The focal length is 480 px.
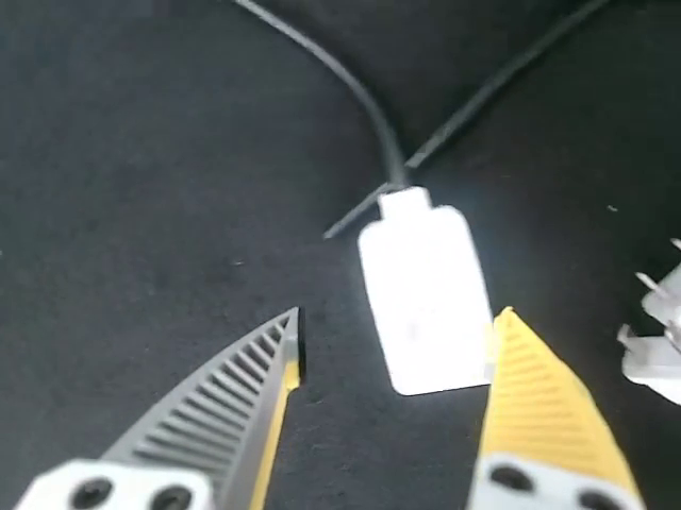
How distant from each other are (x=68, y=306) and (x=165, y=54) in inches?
3.39

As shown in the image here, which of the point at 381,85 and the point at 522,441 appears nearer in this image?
the point at 522,441

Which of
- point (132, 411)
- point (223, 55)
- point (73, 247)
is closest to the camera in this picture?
point (223, 55)

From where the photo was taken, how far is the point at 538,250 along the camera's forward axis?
0.473 feet

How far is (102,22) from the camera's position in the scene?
129mm

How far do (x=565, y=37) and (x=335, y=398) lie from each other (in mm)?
127

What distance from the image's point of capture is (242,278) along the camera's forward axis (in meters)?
0.15

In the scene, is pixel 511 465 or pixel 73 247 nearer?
pixel 511 465

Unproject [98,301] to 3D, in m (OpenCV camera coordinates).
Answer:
(-0.074, 0.017, 0.157)

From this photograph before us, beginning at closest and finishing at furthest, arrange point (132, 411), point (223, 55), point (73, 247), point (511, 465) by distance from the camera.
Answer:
point (511, 465) < point (223, 55) < point (73, 247) < point (132, 411)

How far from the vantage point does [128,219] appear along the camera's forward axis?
0.15 metres

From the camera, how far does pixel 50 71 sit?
0.13 meters

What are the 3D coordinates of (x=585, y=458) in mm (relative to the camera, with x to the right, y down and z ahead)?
(42, 35, 80)

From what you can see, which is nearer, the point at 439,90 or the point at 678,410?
the point at 439,90

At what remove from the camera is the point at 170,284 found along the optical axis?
153 millimetres

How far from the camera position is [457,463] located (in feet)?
0.56

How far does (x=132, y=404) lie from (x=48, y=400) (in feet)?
0.10

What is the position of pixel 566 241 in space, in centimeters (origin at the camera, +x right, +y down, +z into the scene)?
(7.0, -0.2, 14.3)

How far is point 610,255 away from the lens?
0.14m

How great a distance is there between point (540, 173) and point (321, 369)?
90 mm

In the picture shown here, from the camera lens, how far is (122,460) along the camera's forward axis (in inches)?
3.09

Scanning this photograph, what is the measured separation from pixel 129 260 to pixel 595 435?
131 millimetres

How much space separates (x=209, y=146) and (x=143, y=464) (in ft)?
0.29
